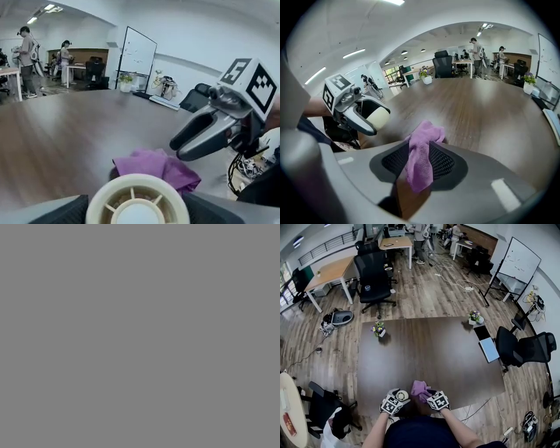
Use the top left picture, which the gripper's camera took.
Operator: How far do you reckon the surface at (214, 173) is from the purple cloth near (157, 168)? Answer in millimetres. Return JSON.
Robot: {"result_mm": 197}
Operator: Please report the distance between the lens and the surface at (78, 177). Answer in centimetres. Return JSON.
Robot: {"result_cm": 17.4}
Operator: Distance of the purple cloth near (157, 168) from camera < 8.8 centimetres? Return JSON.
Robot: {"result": false}
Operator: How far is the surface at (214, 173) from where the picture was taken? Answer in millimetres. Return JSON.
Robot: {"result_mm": 265}
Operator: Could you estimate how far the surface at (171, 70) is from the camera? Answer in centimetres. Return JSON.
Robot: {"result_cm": 319.7}
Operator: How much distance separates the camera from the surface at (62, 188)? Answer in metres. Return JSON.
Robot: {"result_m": 0.144}
